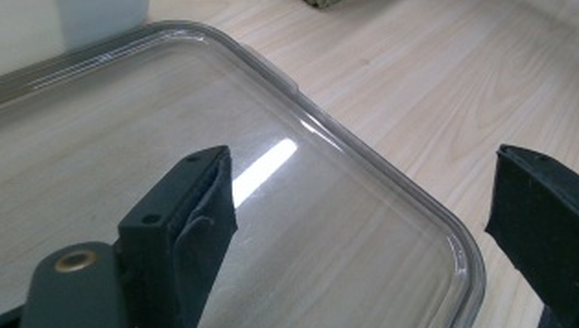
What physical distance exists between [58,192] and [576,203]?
0.529ft

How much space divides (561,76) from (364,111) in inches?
7.89

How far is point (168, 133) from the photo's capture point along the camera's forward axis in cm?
18.1

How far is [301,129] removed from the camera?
20.1 centimetres

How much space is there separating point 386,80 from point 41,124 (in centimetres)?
18.0

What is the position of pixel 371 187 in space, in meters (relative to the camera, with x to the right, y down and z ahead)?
(0.040, 0.011, 0.190)

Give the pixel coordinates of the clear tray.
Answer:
[120, 153]

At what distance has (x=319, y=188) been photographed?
0.183 meters

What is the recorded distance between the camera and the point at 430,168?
0.683 ft

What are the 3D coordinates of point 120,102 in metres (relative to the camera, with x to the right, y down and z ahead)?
(-0.075, -0.028, 0.185)

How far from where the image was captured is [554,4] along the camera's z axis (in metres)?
0.387

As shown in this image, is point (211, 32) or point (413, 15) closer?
point (211, 32)

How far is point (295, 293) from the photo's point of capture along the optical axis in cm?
15.2

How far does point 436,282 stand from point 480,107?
0.447 ft

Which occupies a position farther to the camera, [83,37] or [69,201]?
[83,37]

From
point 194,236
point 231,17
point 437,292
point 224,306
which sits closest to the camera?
point 194,236

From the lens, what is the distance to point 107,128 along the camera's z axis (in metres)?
0.175

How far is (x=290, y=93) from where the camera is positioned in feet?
0.694
